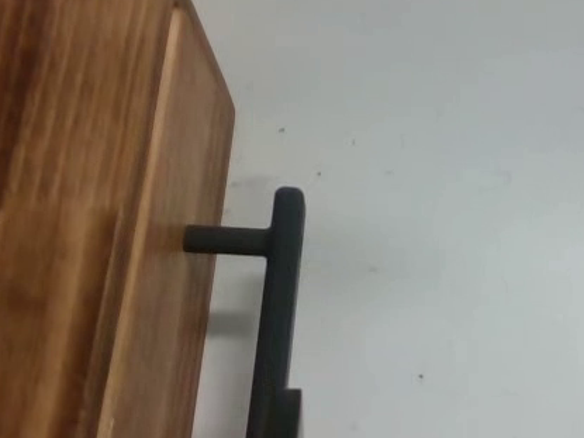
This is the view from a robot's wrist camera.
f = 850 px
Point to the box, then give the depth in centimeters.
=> (21, 234), 33.9 cm
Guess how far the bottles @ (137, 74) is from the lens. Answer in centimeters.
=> not in this picture
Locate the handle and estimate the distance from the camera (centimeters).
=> (276, 289), 38.5 cm
